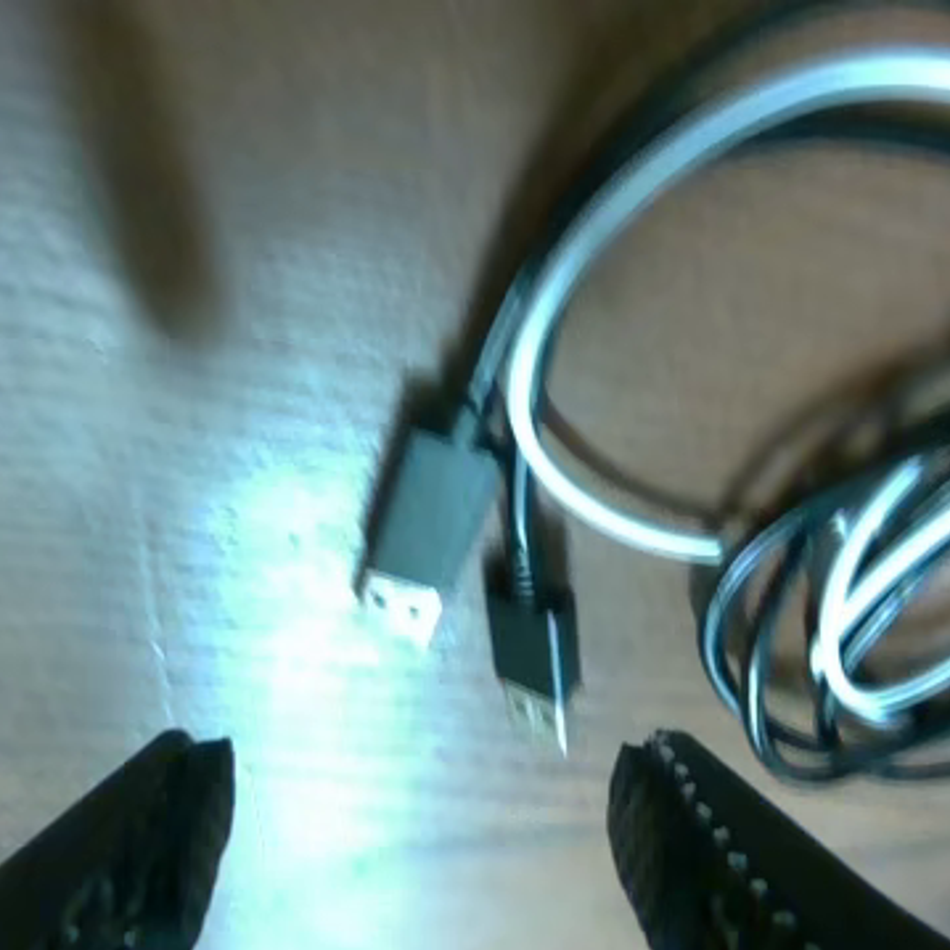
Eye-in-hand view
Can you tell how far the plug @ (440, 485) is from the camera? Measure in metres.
0.133
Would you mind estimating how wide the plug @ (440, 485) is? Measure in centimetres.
1.6
